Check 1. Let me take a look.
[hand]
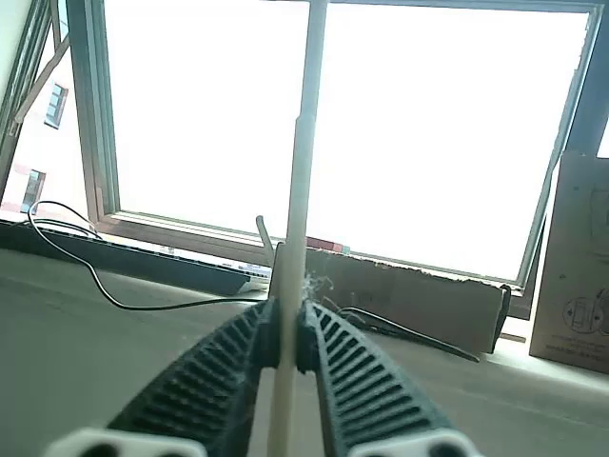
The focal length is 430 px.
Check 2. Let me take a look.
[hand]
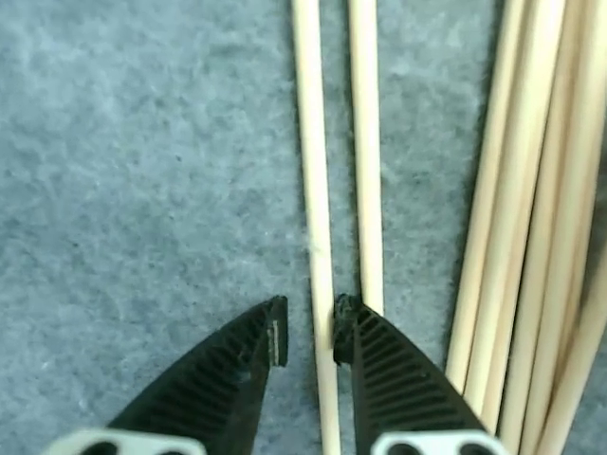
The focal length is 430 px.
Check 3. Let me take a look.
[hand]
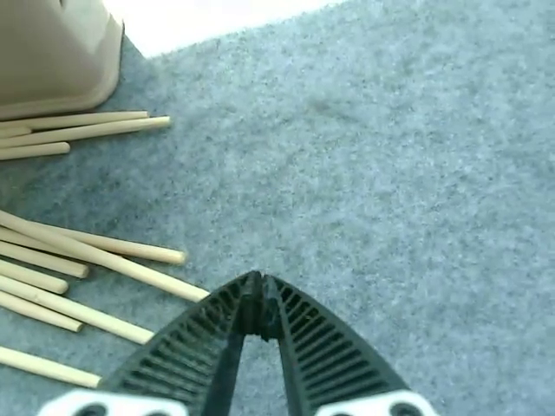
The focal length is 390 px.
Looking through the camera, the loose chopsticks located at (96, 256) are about 0.166 m away.
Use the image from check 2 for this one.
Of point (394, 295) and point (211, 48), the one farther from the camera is point (394, 295).
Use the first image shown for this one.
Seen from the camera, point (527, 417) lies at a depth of 0.314 m.
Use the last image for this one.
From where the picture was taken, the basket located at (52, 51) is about 0.173 m away.
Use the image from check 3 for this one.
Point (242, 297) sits 0.113 m from the camera.
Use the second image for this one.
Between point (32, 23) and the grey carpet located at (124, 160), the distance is 0.036 m.
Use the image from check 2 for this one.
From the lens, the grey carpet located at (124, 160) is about 0.107 m away.
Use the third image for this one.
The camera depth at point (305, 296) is 0.114 m.
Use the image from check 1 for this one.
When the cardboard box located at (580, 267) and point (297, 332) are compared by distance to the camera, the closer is point (297, 332).
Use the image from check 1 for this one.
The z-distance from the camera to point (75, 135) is 0.800 m.
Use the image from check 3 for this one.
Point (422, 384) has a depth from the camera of 0.145 m.
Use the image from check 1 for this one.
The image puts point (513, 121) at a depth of 0.631 m.
